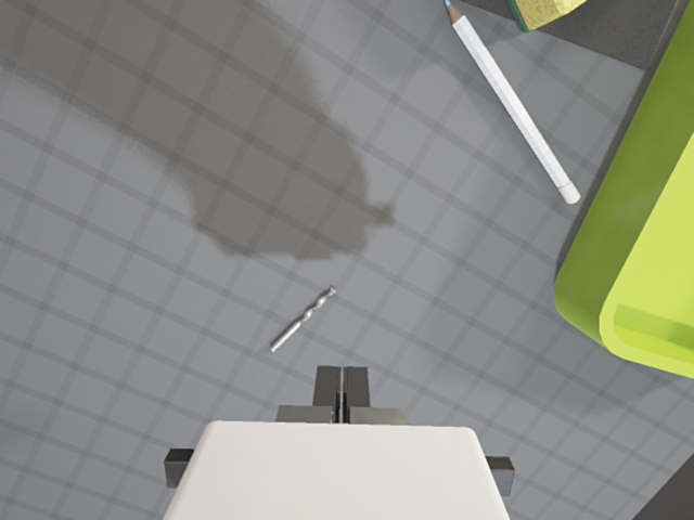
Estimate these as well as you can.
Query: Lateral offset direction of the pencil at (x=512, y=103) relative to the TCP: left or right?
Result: right
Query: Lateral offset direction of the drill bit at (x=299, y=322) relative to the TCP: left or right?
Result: left
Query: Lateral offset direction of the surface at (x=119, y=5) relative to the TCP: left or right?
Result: left
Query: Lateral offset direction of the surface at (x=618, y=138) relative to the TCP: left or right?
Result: right
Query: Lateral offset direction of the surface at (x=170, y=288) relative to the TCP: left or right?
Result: left
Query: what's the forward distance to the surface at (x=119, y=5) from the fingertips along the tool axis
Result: 0.084 meters
